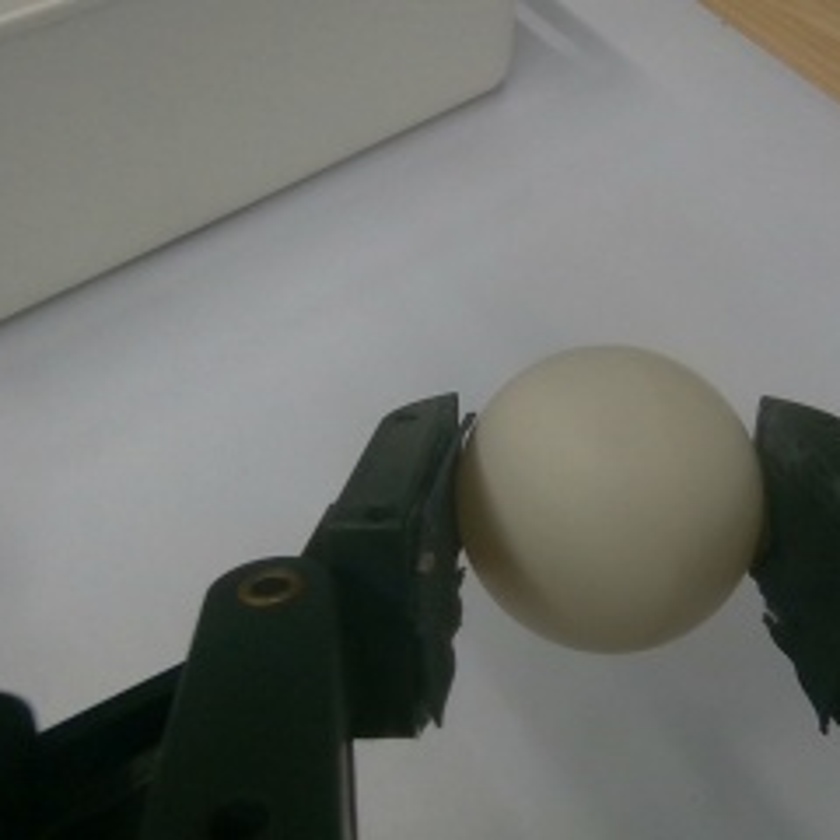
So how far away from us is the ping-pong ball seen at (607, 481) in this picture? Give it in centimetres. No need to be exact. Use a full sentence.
Measured from the camera, the ping-pong ball seen at (607, 481) is 9 centimetres away.
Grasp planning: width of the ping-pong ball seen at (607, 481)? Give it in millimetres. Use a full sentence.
Edge to edge, the ping-pong ball seen at (607, 481) spans 37 millimetres.
